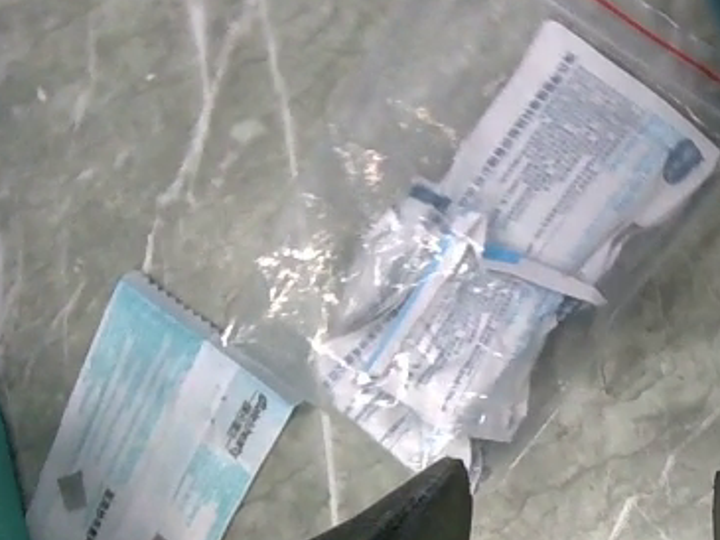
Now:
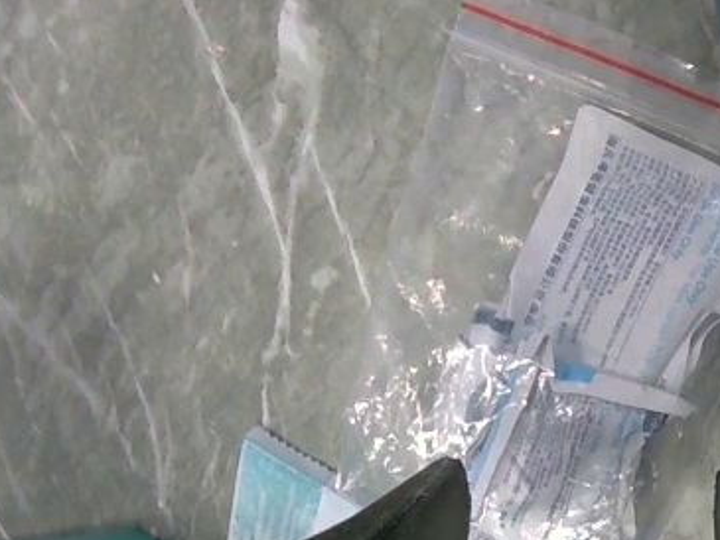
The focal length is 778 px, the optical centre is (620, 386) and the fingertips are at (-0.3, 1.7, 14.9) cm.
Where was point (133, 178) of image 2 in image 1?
out of view
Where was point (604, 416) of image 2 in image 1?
[524, 296]
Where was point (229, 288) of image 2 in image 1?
[133, 122]
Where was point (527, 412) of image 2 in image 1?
[449, 284]
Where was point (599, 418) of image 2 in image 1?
[519, 296]
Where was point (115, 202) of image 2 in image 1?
[5, 2]
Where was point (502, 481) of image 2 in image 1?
[413, 344]
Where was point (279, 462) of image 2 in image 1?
[157, 309]
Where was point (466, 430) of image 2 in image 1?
[383, 293]
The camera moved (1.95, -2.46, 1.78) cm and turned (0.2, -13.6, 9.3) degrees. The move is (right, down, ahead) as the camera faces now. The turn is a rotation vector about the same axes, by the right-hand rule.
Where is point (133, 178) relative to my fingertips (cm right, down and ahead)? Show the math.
Match in image 1: out of view, so can't triangulate
Depth ~ 21.2 cm
Right of the camera ~ -13.5 cm
Down from the camera ~ -5.8 cm
Offset = (right, down, depth) - fingertips = (-13.5, -5.8, 21.2) - (-0.3, 1.7, 14.9) = (-13.2, -7.5, 6.3) cm
Between the fingers? no
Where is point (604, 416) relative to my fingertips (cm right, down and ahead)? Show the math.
Match in image 1: (524, 296)
Lens distortion: small
Corrected for the turn = (524, 296) rotated by (-0.2, 13.6, -9.3) degrees = (696, 301)
Parallax in y = 301 - 416 = -115 px
Pixels from centre = 301 - 386 = -85 px
Depth = (focal length * move down - pixels from centre * move ahead) / parallax = (778 * (-2.46) - (-85) * 1.78) / (-115) = (-1913.88 - (-151.3)) / (-115) = -1762.58 / (-115) = 15.3 cm
Right of the camera = (x - centre x) * depth / focal length = (604 - 620) * 15.3 / 778 = -0.3 cm
Down from the camera = (y - centre y) * depth / focal length = (416 - 386) * 15.3 / 778 = 0.6 cm
Offset = (right, down, depth) - fingertips = (-0.3, 0.6, 15.3) - (-0.3, 1.7, 14.9) = (0.0, -1.1, 0.4) cm
Between the fingers? maybe
